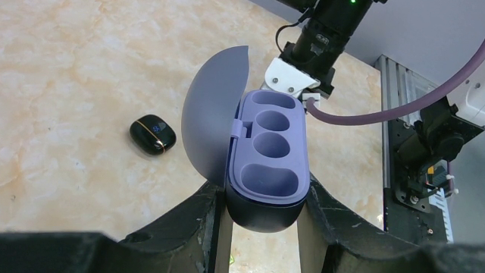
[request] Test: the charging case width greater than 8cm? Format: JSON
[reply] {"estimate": false}
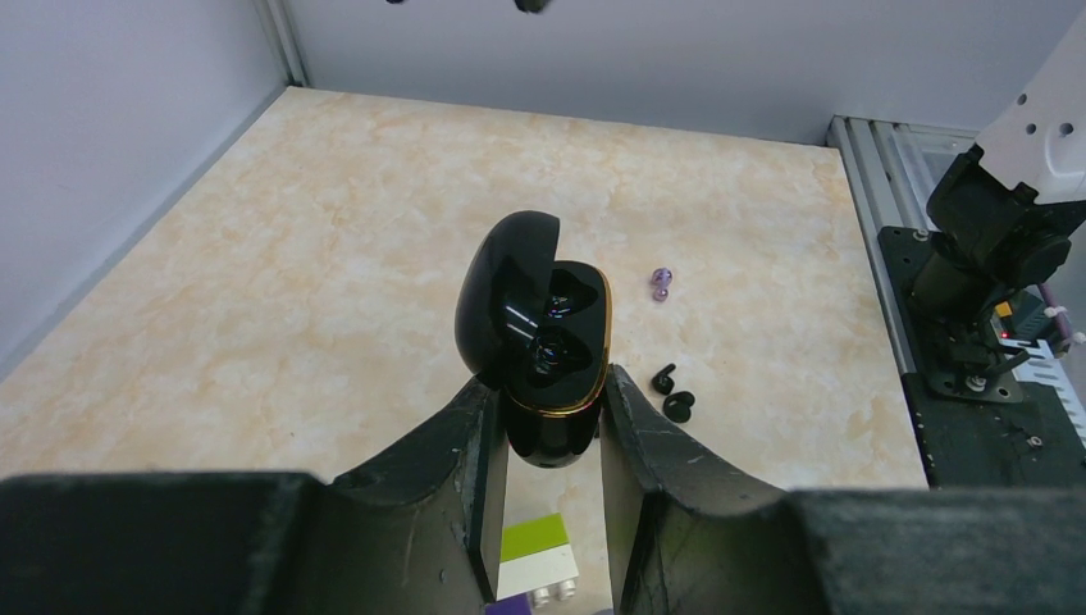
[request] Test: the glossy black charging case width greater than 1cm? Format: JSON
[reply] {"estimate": true}
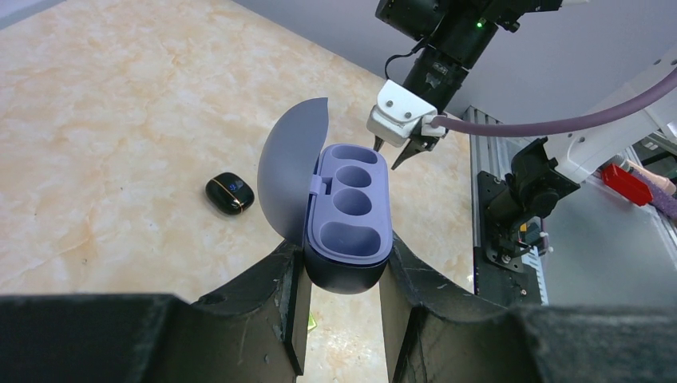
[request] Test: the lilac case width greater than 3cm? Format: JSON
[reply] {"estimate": true}
